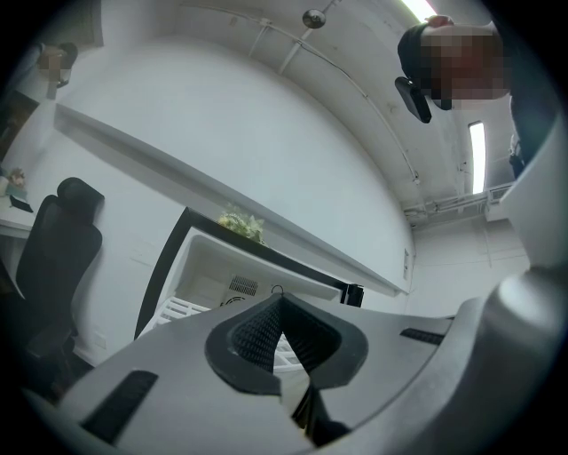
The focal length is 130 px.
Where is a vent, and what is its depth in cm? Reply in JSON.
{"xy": [241, 284], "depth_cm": 39.1}
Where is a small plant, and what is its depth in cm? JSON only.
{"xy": [233, 219], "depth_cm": 39.0}
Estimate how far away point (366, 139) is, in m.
1.419
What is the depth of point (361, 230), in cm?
113.2
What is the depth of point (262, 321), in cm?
7.9
